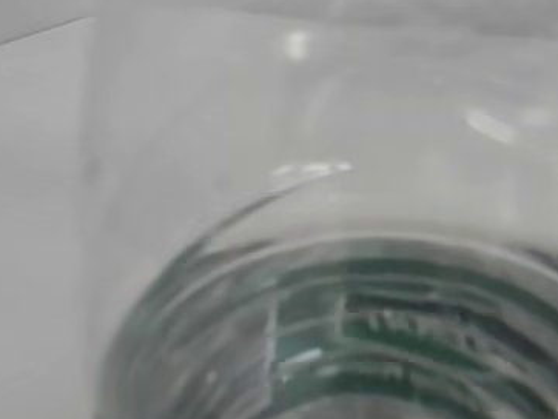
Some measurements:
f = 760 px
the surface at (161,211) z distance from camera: 12.1 in
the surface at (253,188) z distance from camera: 12.7 in
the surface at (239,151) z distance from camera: 13.9 in
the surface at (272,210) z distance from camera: 12.1 in
